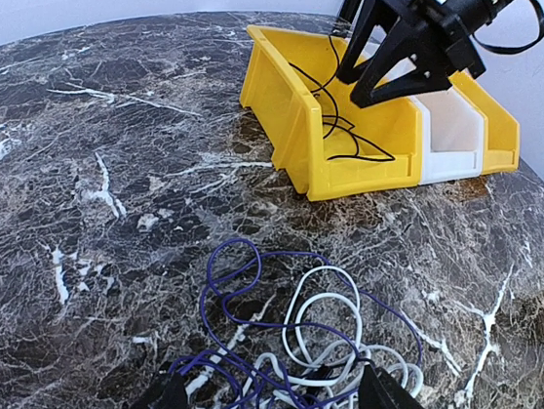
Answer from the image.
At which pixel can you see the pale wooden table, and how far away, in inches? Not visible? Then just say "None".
None

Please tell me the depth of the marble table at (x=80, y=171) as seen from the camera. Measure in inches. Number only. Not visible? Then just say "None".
9.0

